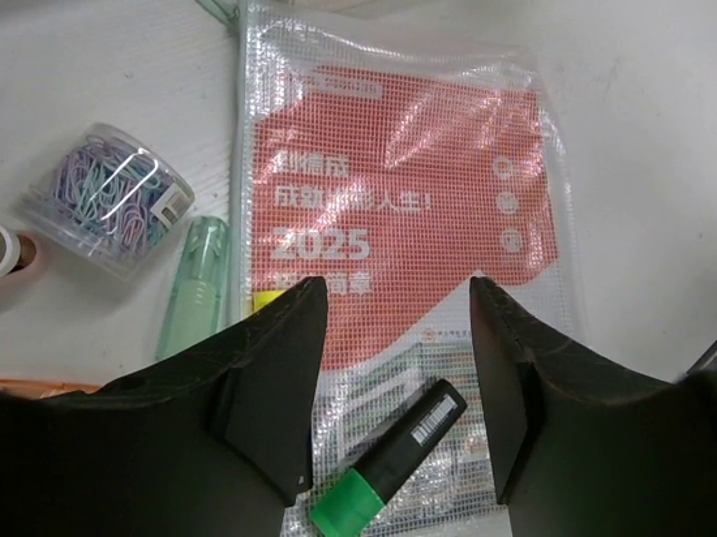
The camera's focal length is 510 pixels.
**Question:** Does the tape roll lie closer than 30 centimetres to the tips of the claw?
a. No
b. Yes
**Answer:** b

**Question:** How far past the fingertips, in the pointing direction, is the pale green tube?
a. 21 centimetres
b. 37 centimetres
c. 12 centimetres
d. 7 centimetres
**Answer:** d

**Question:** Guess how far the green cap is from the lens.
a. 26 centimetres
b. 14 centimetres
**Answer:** a

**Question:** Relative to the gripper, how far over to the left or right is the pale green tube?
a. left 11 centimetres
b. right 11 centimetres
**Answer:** a

